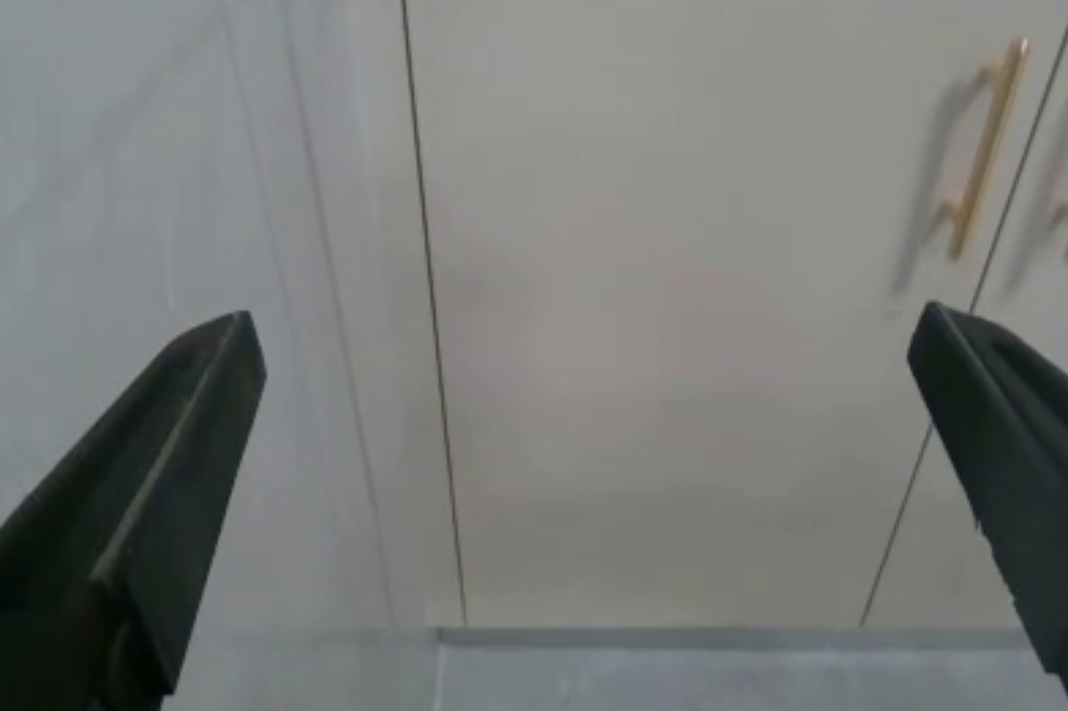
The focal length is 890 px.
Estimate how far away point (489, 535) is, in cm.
77.9
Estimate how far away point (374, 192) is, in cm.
57.4
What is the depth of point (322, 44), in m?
0.454
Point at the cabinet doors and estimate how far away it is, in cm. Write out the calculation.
Position in the image: (750, 257)
Edges: (435, 289), (969, 282)
Size in the image = sqrt((969 - 435)^2 + (289 - 282)^2) = 534 px
True size ≈ 37.9 cm
Distance from the camera = focal length * true size / size in the image = 890 * 37.9 / 534 = 63.2 cm
